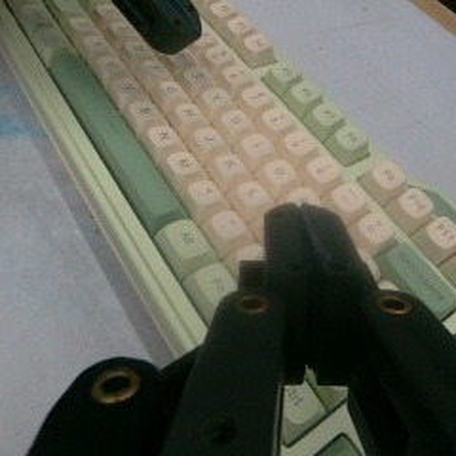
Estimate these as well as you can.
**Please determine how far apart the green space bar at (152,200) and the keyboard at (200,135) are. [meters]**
0.045 m

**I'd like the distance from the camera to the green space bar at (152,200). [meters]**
0.172 m

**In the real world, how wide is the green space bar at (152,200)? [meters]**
0.017 m

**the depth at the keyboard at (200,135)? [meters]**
0.198 m

